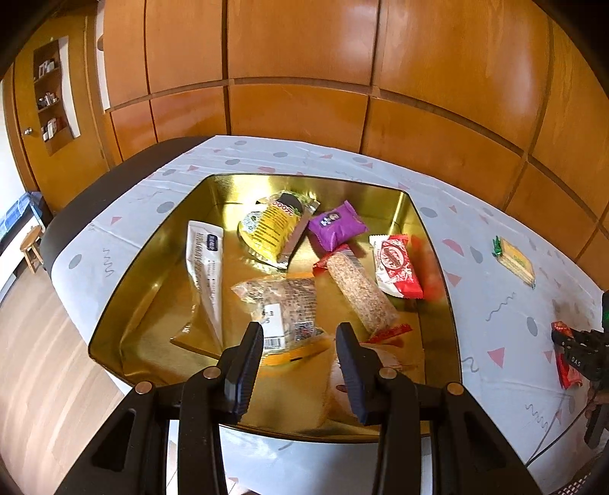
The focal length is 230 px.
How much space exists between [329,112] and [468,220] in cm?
37.3

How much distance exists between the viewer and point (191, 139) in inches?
21.84

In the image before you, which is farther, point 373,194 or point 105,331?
point 373,194

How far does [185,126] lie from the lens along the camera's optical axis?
23.88 inches

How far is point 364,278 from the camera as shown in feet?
0.67

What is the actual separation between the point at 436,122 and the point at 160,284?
0.56m

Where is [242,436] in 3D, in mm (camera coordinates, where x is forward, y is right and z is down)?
(135, -42, 125)

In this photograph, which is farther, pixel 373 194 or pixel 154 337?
pixel 373 194

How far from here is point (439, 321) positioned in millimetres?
163

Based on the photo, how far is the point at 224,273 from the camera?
9.34 inches

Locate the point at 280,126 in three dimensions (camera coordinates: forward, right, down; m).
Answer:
(0.519, -0.047, -0.353)

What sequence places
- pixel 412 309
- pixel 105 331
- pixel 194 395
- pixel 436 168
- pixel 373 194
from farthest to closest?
pixel 436 168 > pixel 373 194 > pixel 412 309 > pixel 105 331 > pixel 194 395

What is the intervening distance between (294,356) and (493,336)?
0.22m

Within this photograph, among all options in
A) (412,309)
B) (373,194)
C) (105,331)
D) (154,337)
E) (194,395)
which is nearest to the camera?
(194,395)

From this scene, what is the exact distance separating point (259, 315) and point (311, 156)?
37.3cm

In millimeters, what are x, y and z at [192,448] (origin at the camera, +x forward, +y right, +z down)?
(42, -28, 47)

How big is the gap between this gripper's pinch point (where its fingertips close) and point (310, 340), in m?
0.05

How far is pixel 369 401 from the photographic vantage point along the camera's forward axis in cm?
6.6

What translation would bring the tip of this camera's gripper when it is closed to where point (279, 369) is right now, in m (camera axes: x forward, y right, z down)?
(0.042, -0.015, 0.047)

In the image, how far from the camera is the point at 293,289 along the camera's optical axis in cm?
18.6

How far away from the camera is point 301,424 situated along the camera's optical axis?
14.3cm

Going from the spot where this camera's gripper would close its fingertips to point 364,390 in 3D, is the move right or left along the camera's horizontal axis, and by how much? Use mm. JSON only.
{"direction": "right", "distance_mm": 23}

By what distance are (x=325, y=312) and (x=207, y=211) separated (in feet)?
0.70

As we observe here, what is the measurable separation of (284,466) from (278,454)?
0.034 ft

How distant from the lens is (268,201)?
0.26 meters

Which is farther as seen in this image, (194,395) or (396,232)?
(396,232)

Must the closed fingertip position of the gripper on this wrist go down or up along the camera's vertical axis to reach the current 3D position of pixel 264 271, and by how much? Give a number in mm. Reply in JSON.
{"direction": "up", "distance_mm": 29}
